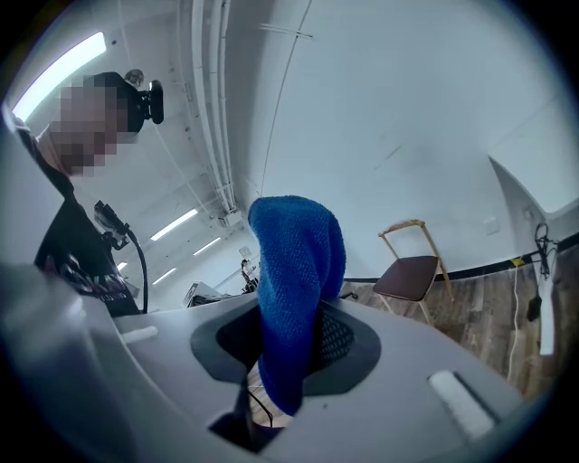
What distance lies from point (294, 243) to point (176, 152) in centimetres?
340.0

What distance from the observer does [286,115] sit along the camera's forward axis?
3.865ft

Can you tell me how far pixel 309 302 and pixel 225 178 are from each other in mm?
2909

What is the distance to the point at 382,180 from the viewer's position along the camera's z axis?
862mm

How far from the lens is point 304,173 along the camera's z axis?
1491mm

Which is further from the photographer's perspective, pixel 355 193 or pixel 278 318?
pixel 355 193

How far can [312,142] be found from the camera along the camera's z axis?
3.805 ft

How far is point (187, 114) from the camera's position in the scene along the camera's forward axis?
68.23 inches

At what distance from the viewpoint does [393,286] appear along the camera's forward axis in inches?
28.43

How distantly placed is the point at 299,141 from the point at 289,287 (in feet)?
4.898

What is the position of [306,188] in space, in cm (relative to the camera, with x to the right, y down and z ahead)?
(20.6, -44.9, 162.3)

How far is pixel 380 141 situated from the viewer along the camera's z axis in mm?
718

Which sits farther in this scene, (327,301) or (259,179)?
(259,179)

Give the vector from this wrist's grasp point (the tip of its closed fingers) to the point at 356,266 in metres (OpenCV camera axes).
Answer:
(0.879, 0.476, 1.513)

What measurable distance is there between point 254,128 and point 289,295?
2.233 m

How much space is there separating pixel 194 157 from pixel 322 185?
9.452 feet

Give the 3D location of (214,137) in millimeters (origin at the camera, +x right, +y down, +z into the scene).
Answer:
(-1050, -1236, 1595)

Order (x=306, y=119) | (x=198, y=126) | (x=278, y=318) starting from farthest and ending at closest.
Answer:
(x=198, y=126)
(x=306, y=119)
(x=278, y=318)

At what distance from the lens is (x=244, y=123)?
5.932ft

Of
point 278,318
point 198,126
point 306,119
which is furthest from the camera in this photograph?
point 198,126

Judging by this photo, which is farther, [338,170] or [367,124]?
[338,170]

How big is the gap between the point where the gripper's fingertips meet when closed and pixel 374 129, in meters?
1.063

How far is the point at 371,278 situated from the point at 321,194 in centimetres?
120.2

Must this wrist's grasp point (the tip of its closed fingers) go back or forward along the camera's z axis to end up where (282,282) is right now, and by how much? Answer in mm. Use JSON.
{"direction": "back", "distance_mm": 36}

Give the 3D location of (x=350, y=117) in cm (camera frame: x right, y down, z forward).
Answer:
(43.0, -76.1, 76.4)

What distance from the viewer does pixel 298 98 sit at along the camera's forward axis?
947 mm

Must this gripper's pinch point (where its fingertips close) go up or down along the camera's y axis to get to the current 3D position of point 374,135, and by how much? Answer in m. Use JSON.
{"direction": "up", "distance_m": 0.653}
